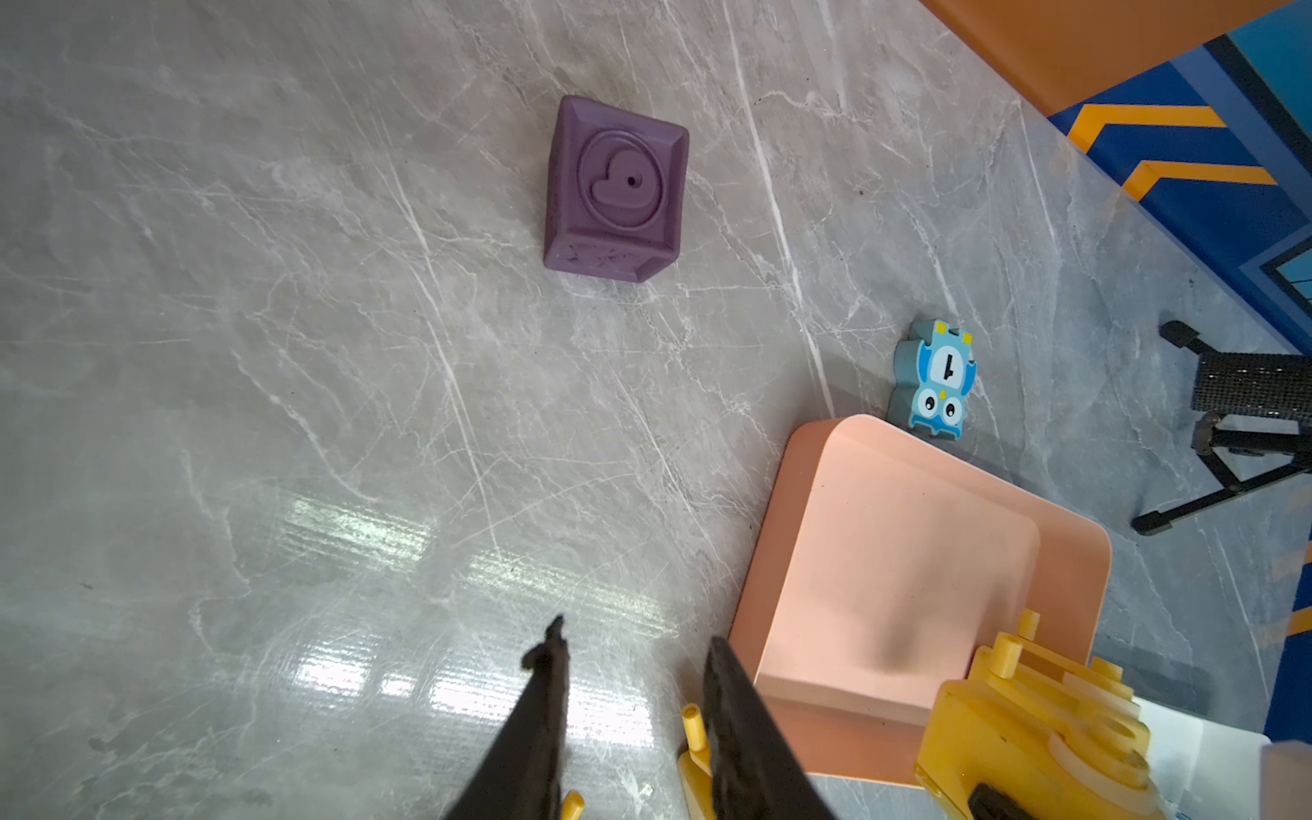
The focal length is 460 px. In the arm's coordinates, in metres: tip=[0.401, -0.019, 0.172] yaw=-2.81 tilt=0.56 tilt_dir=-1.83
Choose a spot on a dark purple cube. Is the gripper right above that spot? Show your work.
Dark purple cube: at (614, 190)
Going straight down, the gripper lands at: (545, 503)
Offset right in the picture ≈ 0.023 m
Offset up in the picture ≈ 0.134 m
Picture right, in the arm's axes = (cos(yaw), sin(yaw)) = (cos(-2.81), sin(-2.81)) = (-0.946, -0.326)
Picture up, in the arm's axes = (-sin(yaw), cos(yaw)) = (0.326, -0.946)
Move = offset right × picture right + offset up × picture up = 0.023 × (-0.946, -0.326) + 0.134 × (0.326, -0.946) = (0.022, -0.134) m
Goal = tip + move = (0.401, -0.019) + (0.022, -0.134) = (0.423, -0.153) m
Length of the move = √(0.022² + (-0.134)²) = 0.136 m
Lined up (within 0.02 m)? 0.136 ≥ 0.02, so no
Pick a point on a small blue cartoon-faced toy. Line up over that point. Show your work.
Small blue cartoon-faced toy: at (937, 383)
Going straight down, the gripper lands at: (545, 503)
Offset right in the picture ≈ 0.251 m
Offset up in the picture ≈ 0.060 m
Picture right, in the arm's axes = (cos(yaw), sin(yaw)) = (cos(-2.81), sin(-2.81)) = (-0.946, -0.326)
Picture up, in the arm's axes = (-sin(yaw), cos(yaw)) = (0.326, -0.946)
Move = offset right × picture right + offset up × picture up = 0.251 × (-0.946, -0.326) + 0.060 × (0.326, -0.946) = (-0.218, -0.139) m
Goal = tip + move = (0.401, -0.019) + (-0.218, -0.139) = (0.183, -0.158) m
Length of the move = √((-0.218)² + (-0.139)²) = 0.259 m
Lined up already (within 0.02 m)? 0.259 ≥ 0.02, so no
